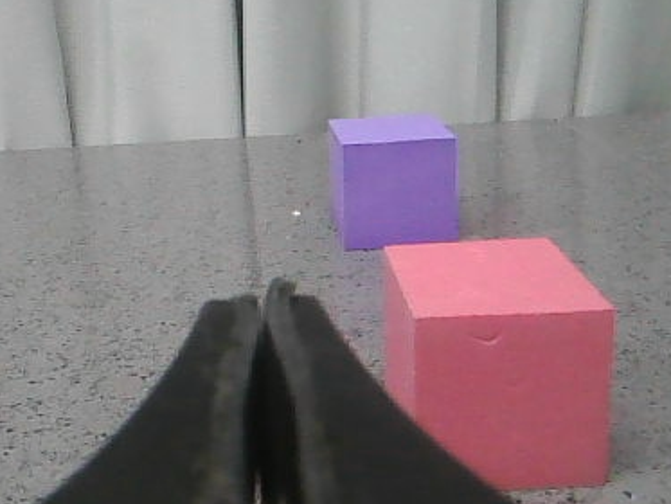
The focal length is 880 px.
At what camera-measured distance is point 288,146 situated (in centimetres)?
68.3

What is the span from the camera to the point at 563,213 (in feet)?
1.751

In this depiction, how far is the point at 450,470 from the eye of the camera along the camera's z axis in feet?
0.246

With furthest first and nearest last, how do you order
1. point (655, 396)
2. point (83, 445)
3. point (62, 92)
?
1. point (62, 92)
2. point (655, 396)
3. point (83, 445)

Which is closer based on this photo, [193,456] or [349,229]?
[193,456]

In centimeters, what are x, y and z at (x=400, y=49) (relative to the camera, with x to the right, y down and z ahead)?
(5.3, -16.4, 71.3)

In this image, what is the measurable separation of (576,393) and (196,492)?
0.757ft

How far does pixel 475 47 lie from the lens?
27.90 inches

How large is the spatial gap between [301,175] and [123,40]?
20.1 centimetres

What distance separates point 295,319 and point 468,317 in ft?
0.568

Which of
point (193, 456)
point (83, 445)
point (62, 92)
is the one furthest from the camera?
point (62, 92)

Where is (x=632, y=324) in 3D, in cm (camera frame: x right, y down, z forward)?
(12.7, 3.0, 40.2)

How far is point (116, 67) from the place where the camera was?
0.694m

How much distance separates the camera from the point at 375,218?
0.478 meters

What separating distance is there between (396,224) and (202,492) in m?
0.414

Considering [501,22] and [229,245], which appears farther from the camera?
[501,22]

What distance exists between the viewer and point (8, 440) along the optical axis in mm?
322

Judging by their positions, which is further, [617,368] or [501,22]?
[501,22]

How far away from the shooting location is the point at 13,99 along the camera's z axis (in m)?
0.680

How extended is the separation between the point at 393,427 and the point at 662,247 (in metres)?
0.432

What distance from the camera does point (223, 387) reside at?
3.48 inches

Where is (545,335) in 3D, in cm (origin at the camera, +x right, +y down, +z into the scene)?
(6.2, 2.4, 27.7)

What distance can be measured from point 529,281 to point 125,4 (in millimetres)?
494
